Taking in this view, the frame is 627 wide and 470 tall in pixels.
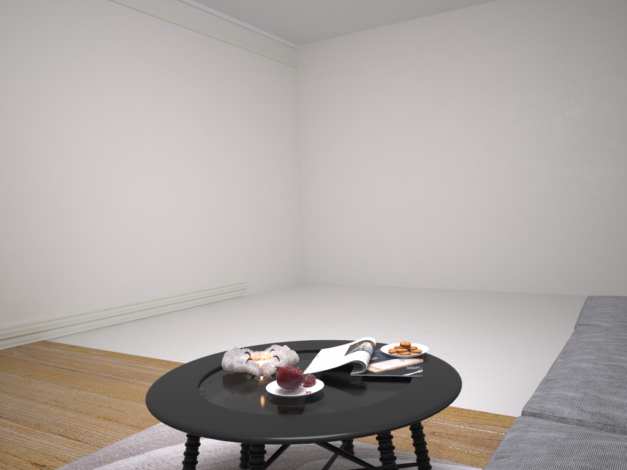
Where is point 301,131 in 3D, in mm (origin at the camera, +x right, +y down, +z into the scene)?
(-458, -1418, 7371)

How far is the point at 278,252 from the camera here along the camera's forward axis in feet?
22.9

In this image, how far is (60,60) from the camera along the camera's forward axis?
4.47 m

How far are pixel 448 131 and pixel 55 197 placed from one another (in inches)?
164

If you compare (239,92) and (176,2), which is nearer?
(176,2)

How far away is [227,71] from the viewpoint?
20.3ft

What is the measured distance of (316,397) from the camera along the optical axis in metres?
1.50

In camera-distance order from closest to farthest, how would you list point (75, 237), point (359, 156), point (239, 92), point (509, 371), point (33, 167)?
point (509, 371)
point (33, 167)
point (75, 237)
point (239, 92)
point (359, 156)

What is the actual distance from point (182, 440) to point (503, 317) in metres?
3.20

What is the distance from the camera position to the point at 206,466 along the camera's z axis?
203cm

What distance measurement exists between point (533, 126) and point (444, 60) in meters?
1.31

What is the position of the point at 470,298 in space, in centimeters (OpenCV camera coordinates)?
(143, 66, 571)

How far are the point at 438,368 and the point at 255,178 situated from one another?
5.17 m

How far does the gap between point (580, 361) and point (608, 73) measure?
4.65 m

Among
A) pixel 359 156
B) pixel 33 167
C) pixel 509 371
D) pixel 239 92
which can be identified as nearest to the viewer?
pixel 509 371

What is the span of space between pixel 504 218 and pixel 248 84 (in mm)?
3364

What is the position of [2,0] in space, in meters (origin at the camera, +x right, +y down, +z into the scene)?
(-2.50, -1.76, 4.07)

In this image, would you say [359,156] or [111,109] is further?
[359,156]

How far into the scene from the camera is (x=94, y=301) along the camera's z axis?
186 inches

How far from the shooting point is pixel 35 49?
14.1ft

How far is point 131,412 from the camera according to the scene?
2.65 metres

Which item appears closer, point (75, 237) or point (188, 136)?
point (75, 237)

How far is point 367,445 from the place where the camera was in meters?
2.16
